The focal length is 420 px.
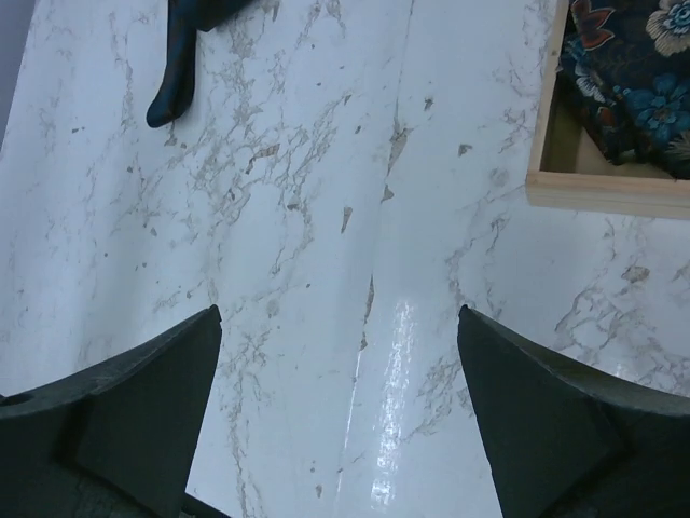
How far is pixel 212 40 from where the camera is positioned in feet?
1.364

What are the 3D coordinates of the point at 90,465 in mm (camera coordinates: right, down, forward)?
(-44, 36, 73)

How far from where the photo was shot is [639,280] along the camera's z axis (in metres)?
0.231

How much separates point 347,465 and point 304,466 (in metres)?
0.036

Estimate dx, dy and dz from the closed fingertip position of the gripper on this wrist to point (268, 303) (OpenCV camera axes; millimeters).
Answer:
(-58, 15, 192)

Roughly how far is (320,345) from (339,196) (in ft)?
0.373

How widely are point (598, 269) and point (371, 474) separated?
7.66 inches

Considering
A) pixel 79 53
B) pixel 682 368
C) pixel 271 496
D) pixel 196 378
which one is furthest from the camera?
pixel 79 53

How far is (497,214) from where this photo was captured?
270 mm

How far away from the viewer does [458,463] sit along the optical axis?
260 mm

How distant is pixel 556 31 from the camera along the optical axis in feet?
0.731

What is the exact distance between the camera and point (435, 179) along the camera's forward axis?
293 millimetres

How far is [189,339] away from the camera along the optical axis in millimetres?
120

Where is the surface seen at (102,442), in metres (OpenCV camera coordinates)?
(-0.044, 0.034, 0.077)

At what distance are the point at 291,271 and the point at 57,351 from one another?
12.41 inches

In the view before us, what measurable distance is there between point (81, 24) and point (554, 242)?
0.616 m

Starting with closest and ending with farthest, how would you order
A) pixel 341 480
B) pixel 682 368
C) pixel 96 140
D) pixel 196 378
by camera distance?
pixel 196 378 → pixel 682 368 → pixel 341 480 → pixel 96 140

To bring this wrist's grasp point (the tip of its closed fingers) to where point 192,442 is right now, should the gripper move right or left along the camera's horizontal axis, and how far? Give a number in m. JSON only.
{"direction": "left", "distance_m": 0.042}

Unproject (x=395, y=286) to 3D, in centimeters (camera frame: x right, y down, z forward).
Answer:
(3.6, 1.8, 29.5)

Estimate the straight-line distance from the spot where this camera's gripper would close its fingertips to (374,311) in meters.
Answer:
0.153

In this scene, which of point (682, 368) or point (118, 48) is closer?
point (682, 368)

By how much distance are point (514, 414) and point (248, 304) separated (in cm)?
27.7

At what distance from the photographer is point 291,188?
1.137ft

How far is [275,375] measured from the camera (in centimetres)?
32.9

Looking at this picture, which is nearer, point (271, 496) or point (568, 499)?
point (568, 499)

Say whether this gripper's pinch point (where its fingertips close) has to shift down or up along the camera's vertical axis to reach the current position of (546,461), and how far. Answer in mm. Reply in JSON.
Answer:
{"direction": "down", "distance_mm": 21}

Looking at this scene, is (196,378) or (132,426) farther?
(196,378)
